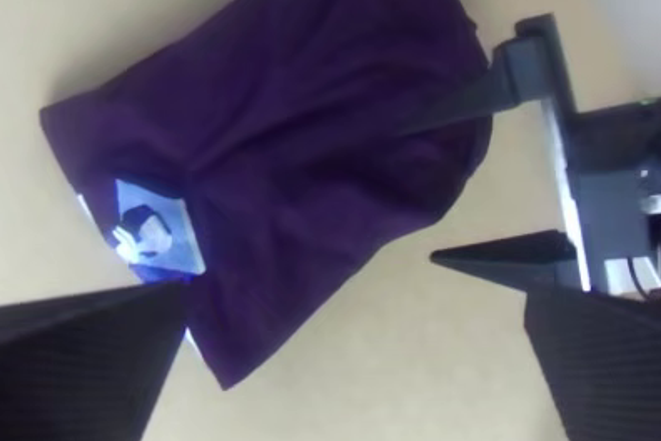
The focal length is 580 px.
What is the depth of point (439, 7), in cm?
40.4
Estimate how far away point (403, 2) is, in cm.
38.8
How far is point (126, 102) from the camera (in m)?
0.304
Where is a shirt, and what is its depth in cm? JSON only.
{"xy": [296, 107], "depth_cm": 34.4}
